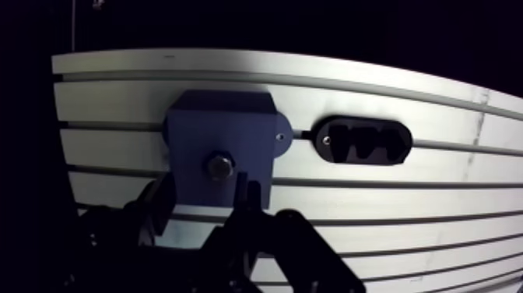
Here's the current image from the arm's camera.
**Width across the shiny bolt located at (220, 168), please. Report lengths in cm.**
1.7 cm

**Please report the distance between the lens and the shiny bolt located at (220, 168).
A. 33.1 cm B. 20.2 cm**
B

